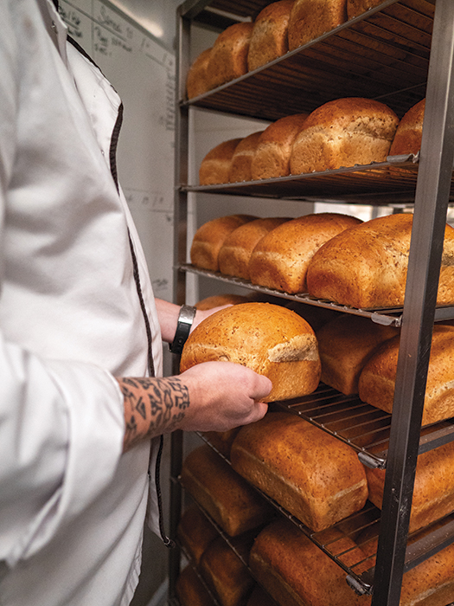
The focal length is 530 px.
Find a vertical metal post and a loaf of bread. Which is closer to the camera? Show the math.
Vertical metal post: at (177, 274), depth: about 102.5 cm
Loaf of bread: at (259, 346), depth: about 64.9 cm
Compare the depths: 64.9 < 102.5
Answer: loaf of bread
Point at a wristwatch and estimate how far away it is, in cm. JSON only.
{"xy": [182, 328], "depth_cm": 79.0}
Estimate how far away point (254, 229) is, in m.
0.883
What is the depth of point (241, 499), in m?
0.898
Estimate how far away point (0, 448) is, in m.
0.382
